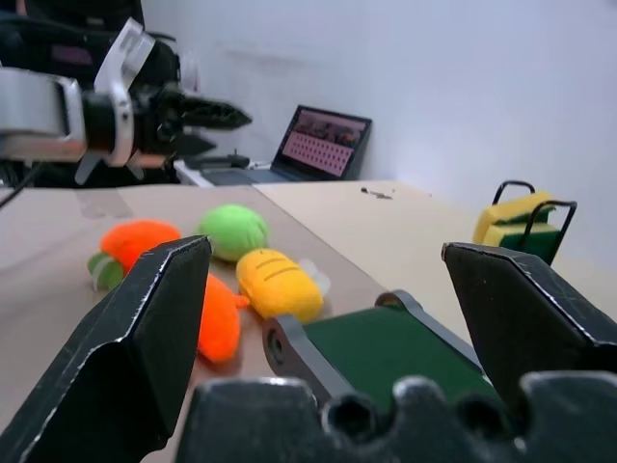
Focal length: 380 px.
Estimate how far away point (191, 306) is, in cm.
8.4
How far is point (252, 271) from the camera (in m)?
0.364
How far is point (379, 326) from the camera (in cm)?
28.2
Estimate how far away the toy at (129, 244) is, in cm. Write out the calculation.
Real size ~ 8.1 cm
Edge pixels: (91, 274), (161, 221)
Size in pixels = sqrt((161 - 91)**2 + (274 - 221)**2) = 88 px
Depth = focal length * real size / size in pixels = 380 * 8.1 / 88 = 35.0 cm
